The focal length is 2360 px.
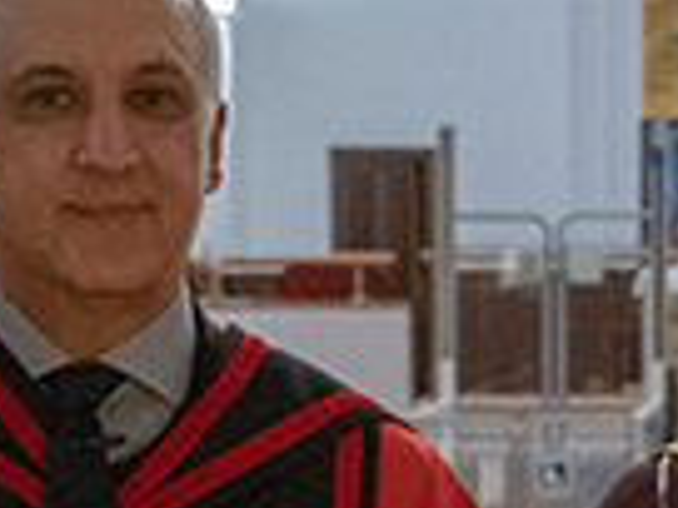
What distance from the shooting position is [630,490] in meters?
1.61

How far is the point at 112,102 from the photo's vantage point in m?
1.68

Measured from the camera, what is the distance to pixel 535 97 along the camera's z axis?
17.4m

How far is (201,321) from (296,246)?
52.8 ft

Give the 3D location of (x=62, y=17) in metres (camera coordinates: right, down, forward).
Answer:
(-0.19, -0.16, 1.69)

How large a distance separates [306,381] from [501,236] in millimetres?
15307

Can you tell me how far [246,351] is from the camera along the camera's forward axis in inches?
72.2

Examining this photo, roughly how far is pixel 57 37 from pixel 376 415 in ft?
1.30

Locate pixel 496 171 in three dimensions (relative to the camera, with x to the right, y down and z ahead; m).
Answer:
(1.18, -0.61, 17.45)

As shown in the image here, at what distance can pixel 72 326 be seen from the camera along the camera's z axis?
1.78 meters

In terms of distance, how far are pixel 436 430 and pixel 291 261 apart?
718cm

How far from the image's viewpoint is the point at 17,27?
5.56 feet

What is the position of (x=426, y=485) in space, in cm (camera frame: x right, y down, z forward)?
(7, 18, 182)

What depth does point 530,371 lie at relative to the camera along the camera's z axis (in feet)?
27.9

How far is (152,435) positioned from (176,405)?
0.03 m

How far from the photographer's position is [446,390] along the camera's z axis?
7198 millimetres

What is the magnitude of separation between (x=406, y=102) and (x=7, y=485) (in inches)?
631

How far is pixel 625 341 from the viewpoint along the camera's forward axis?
9347 mm
